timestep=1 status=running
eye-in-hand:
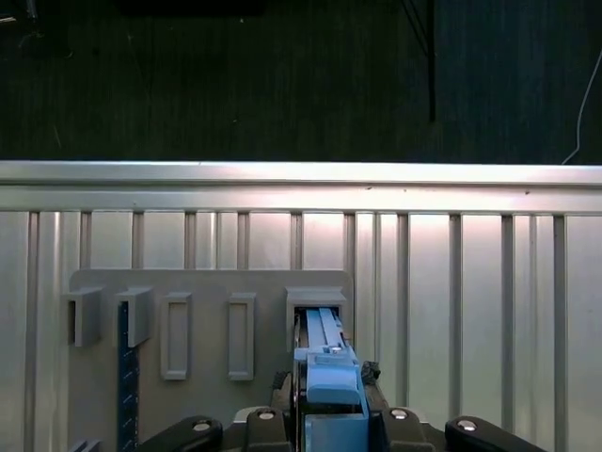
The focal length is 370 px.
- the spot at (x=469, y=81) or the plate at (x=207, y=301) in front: the plate at (x=207, y=301)
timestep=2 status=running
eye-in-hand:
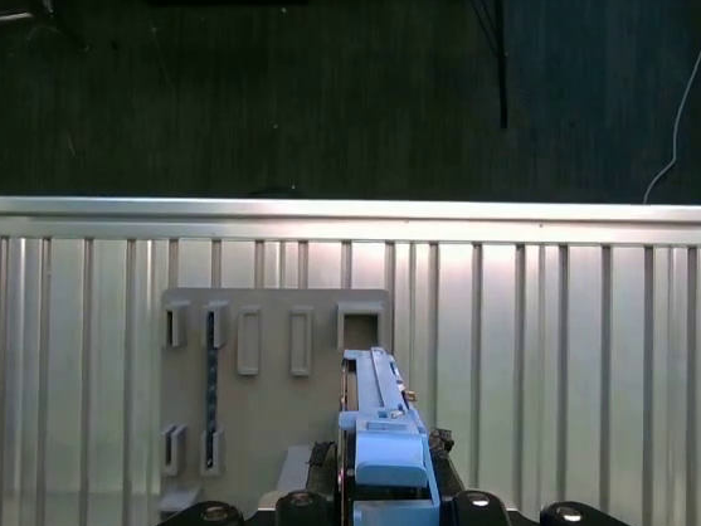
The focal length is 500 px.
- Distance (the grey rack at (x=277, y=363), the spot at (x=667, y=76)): 53.6 inches
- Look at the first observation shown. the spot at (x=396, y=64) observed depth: 43.3 inches
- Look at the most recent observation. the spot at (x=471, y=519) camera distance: 4.1 inches
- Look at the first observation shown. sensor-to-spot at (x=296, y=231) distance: 11.0 inches
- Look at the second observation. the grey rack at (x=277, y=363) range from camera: 17.4 inches
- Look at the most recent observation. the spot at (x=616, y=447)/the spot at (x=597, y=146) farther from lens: the spot at (x=597, y=146)
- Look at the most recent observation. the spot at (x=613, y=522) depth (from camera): 4.0 inches
